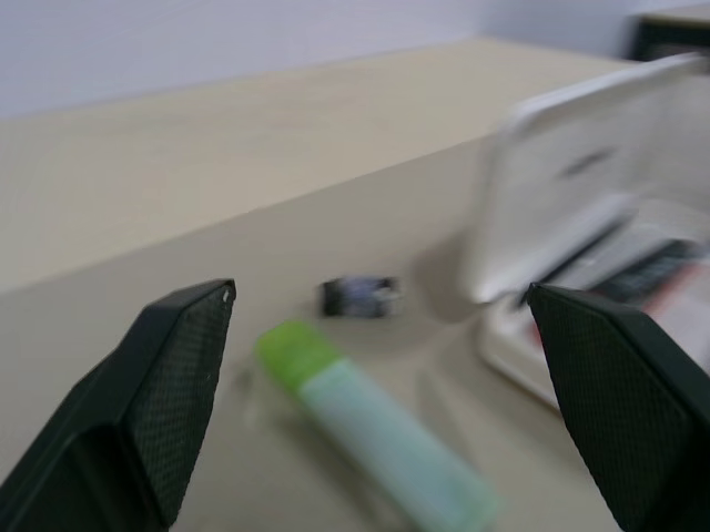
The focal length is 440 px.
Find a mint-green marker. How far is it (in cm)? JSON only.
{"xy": [435, 487], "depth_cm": 13.5}
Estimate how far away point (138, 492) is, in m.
0.062
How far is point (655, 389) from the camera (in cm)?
6.2
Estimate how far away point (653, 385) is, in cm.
6.3
